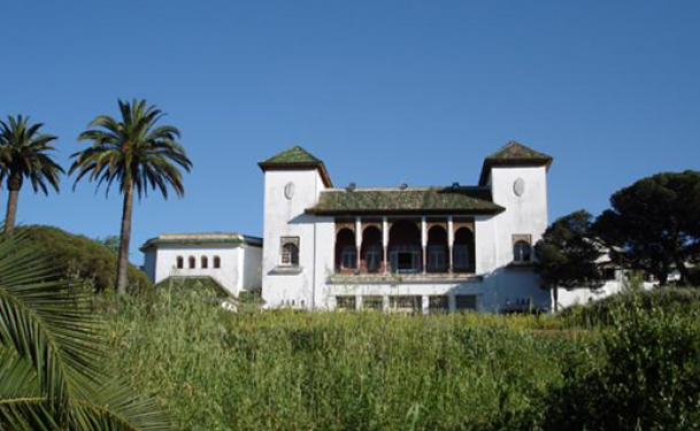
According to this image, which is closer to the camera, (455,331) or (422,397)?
(422,397)

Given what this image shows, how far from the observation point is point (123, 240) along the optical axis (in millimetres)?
29156

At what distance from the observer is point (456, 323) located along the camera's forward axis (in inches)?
470

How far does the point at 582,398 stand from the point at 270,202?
121ft

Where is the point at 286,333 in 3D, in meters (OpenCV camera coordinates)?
(-0.92, 1.72, 10.18)

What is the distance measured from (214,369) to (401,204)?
34.2 metres

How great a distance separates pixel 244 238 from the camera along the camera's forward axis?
42844 mm

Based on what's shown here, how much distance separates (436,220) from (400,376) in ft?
110

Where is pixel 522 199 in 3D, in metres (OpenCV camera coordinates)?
(9.91, -0.92, 40.22)

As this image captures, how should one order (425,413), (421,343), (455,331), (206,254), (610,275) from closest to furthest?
(425,413) → (421,343) → (455,331) → (610,275) → (206,254)

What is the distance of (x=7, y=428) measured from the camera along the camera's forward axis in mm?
4160

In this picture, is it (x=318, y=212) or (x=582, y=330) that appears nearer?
(x=582, y=330)

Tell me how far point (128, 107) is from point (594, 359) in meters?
26.9

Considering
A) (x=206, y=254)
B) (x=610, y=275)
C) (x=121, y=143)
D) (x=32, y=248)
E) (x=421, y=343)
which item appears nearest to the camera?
(x=32, y=248)

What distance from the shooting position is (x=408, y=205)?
4097 cm

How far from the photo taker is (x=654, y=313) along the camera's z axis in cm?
652

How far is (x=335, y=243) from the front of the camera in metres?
41.3

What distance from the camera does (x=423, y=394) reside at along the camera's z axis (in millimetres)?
7156

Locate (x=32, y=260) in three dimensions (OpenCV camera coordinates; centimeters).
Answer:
(-190, 27, 420)

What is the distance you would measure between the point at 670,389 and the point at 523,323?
10.9 meters

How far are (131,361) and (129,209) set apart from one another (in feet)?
77.1

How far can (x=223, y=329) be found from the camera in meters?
8.68

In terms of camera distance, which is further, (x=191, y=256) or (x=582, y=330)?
(x=191, y=256)
